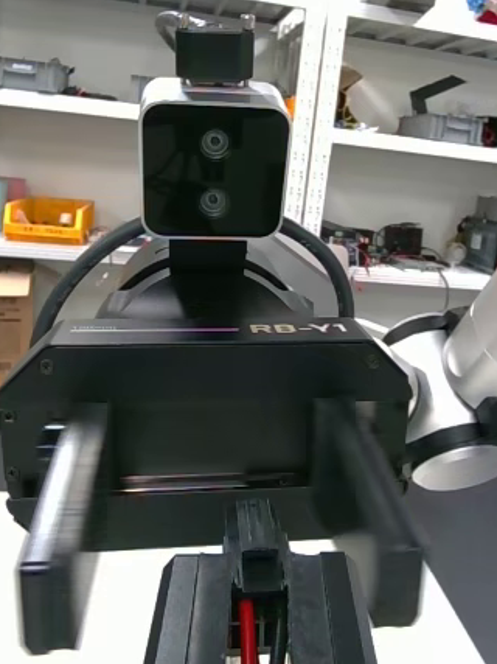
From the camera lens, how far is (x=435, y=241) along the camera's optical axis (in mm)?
3240

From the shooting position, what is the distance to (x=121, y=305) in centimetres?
21.3

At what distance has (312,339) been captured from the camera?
0.600 feet

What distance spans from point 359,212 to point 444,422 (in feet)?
9.18

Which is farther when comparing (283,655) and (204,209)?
(204,209)

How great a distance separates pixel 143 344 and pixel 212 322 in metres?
0.03

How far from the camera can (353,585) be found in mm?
106

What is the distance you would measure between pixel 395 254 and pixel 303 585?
3097mm

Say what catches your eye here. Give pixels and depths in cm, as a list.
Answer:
- harness plug (255, 548): 11.5 cm

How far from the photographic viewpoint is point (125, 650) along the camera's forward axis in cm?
70.3

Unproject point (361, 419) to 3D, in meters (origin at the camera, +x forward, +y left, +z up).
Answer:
(0.187, -0.035, -0.026)

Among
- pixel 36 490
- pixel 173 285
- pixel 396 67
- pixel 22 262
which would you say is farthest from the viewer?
pixel 396 67

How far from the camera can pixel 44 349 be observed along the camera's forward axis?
6.86 inches

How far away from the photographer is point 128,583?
2.651ft

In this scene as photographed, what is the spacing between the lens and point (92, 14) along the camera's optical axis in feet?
8.81

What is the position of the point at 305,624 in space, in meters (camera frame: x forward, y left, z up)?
(0.096, -0.009, -0.045)

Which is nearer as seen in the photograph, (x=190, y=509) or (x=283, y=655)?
(x=283, y=655)

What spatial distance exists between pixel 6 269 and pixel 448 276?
196.9 centimetres
